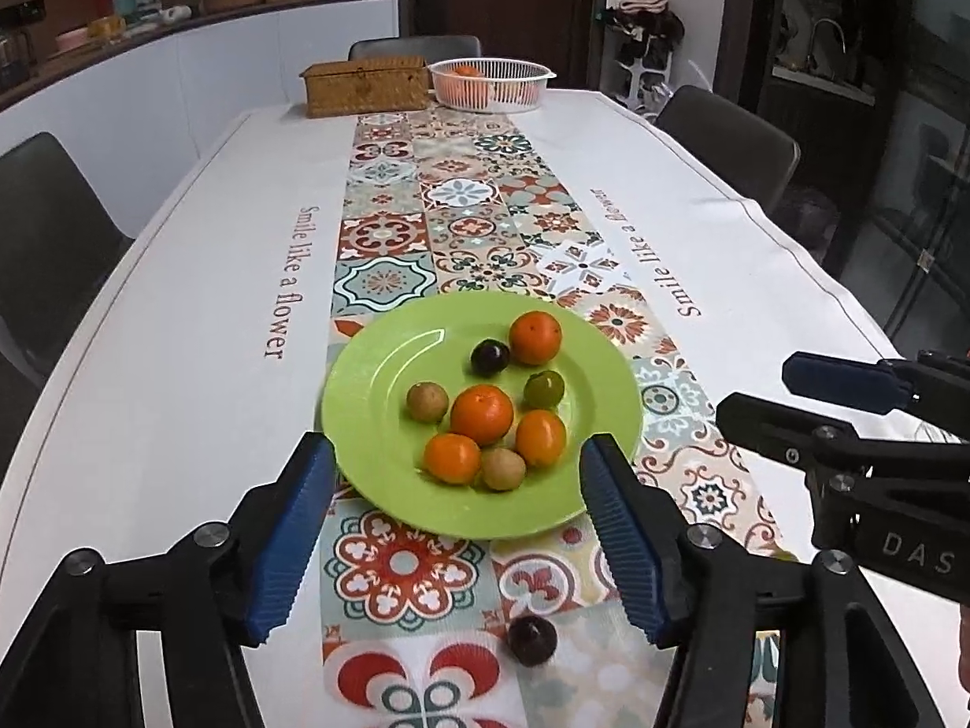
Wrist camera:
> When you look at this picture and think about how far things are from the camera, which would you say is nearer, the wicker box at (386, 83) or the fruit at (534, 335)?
fruit
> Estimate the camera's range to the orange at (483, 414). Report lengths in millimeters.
293
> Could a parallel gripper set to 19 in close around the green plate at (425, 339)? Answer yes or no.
Yes
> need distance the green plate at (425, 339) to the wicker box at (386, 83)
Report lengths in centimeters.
71.6
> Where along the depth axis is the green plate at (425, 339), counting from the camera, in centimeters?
38.1
